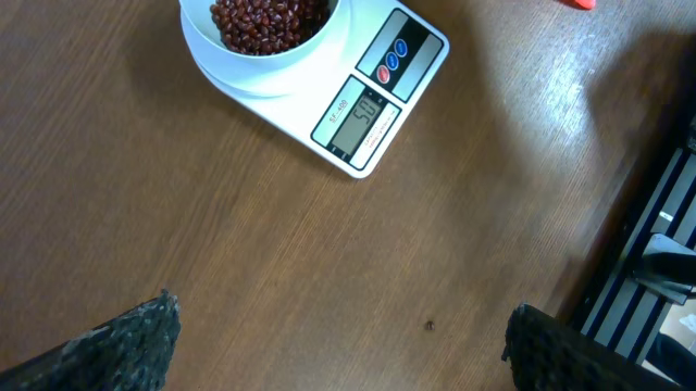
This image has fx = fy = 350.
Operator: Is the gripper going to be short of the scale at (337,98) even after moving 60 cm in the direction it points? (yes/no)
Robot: no
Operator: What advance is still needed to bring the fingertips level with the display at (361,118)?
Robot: 24.0 cm along the approach axis.
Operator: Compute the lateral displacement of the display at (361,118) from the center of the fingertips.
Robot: About 1.1 cm right.
